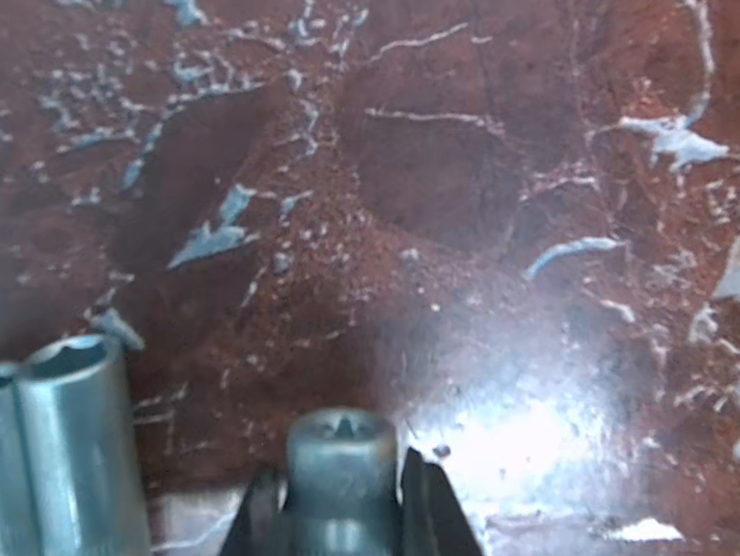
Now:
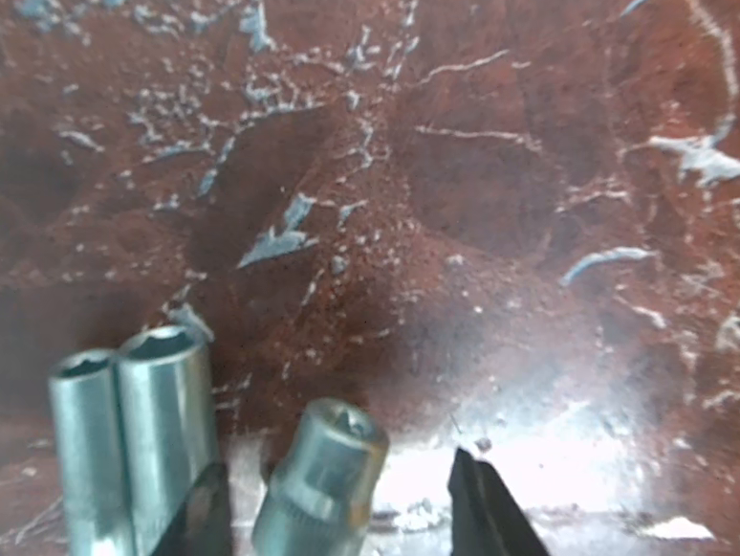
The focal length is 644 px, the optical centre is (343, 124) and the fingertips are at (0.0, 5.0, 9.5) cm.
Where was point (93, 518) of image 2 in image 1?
out of view
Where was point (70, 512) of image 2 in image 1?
out of view
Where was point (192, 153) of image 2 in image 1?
[114, 141]
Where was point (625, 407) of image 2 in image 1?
[592, 406]
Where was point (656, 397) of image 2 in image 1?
[625, 395]
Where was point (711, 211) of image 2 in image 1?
[685, 197]
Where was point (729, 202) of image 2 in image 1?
[703, 187]
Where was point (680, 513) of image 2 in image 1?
[648, 514]
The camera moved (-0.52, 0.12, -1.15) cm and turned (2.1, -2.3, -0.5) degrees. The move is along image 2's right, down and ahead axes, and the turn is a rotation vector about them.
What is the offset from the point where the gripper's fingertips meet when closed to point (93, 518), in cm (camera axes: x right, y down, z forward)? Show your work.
In image 1: out of view, so can't triangulate
Estimated depth ≈ 10.4 cm
Right of the camera ≈ -4.1 cm
Down from the camera ≈ 6.0 cm
From the fingertips = (right, down, depth) - fingertips = (-4.1, 6.0, 10.4) - (0.0, 5.0, 9.5) = (-4.1, 1.0, 0.9) cm
If I closed now, would that point be between the fingertips? maybe
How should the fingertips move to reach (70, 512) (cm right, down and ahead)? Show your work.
In image 1: out of view, so can't triangulate
Estimated depth ≈ 10.6 cm
Right of the camera ≈ -4.5 cm
Down from the camera ≈ 6.0 cm
From the fingertips = (right, down, depth) - fingertips = (-4.5, 6.0, 10.6) - (0.0, 5.0, 9.5) = (-4.5, 1.0, 1.1) cm
If I closed now, would that point be between the fingertips? maybe
